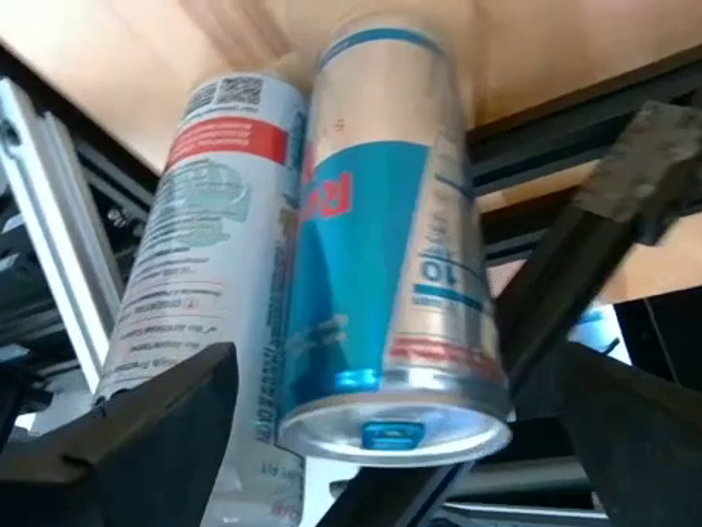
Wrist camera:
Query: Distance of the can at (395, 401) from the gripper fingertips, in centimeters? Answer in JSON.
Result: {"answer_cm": 1.3}
